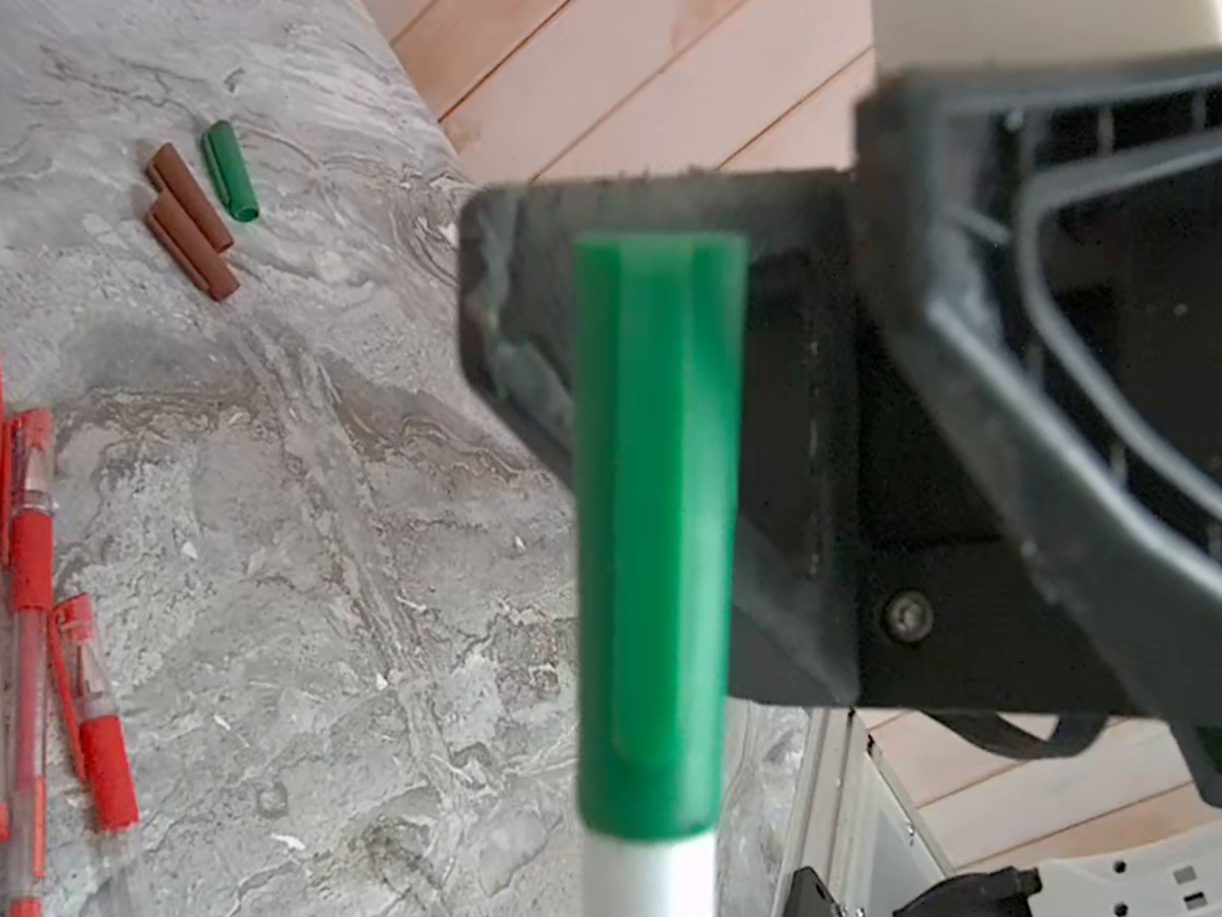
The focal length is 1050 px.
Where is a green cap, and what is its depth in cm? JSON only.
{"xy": [676, 382], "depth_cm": 7.3}
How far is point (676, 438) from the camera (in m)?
0.074
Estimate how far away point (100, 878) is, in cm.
28.8
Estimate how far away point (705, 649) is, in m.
0.076
